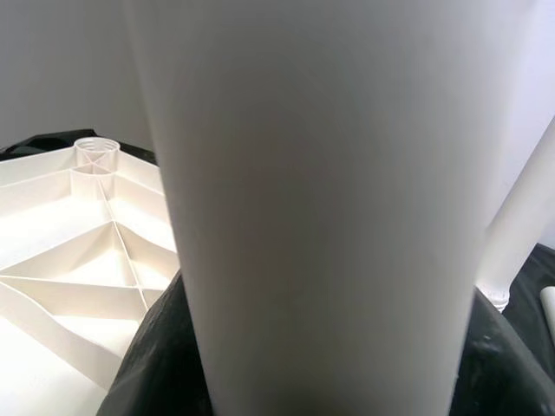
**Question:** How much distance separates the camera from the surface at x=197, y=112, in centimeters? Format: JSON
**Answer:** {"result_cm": 5.0}

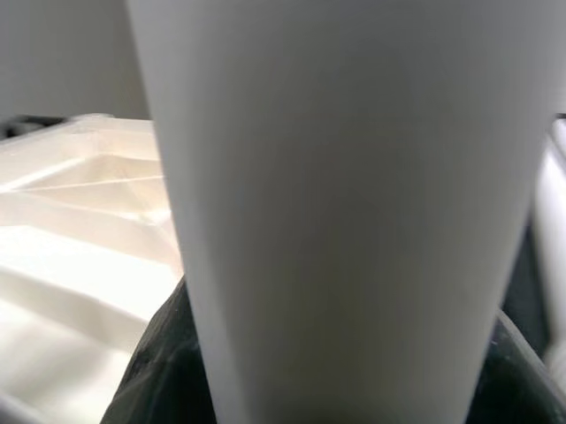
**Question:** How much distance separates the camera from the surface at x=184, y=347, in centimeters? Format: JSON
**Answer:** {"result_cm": 6.0}

